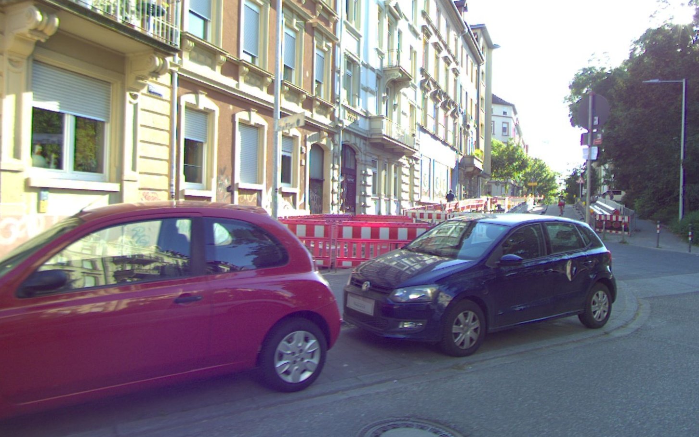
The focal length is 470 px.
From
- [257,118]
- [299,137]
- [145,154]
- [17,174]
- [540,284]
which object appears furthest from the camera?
[299,137]

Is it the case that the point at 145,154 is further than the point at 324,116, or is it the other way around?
the point at 324,116

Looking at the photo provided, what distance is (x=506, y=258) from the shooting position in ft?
17.2

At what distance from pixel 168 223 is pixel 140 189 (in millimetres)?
6448

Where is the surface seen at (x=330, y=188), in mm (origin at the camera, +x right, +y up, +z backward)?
(-754, 1160, -18953)

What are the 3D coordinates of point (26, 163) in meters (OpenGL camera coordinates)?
(-5.44, 0.90, -7.88)

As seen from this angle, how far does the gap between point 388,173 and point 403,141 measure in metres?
1.80

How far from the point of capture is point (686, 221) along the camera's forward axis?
69.1 feet

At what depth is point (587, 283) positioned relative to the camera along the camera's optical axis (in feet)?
21.0

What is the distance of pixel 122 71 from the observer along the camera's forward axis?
9.44 metres

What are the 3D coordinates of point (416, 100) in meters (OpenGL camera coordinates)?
(4.35, 7.32, -30.42)

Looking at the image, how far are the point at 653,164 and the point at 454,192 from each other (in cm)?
1735

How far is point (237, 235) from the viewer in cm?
505

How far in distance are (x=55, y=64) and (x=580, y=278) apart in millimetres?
9211

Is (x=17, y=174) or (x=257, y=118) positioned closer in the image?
(x=17, y=174)

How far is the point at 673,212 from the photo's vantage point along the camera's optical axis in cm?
2558

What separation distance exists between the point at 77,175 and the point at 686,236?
23293 millimetres

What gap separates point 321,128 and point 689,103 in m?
18.3

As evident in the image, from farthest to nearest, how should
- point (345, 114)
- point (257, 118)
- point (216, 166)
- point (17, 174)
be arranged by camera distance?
point (345, 114)
point (257, 118)
point (216, 166)
point (17, 174)

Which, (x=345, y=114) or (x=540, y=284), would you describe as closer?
(x=540, y=284)

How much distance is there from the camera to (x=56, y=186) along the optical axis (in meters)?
8.28

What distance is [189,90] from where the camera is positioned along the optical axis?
37.3 ft

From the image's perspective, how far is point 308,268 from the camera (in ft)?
13.9
